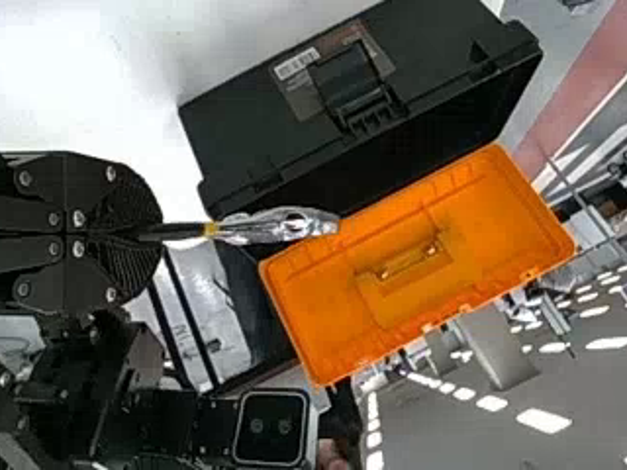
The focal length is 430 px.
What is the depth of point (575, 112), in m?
3.579
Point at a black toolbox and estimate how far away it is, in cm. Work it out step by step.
Position in the image: (388, 94)
Endpoints: (201, 193), (523, 27)
Span in the image = √((523 - 201)² + (193 - 27)²) = 362 px
Real span ≈ 33.9 cm
Depth = focal length × real span / span in the image = 430 × 33.9 / 362 = 40.3 cm
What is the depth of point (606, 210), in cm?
684.1
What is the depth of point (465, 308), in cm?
50.3
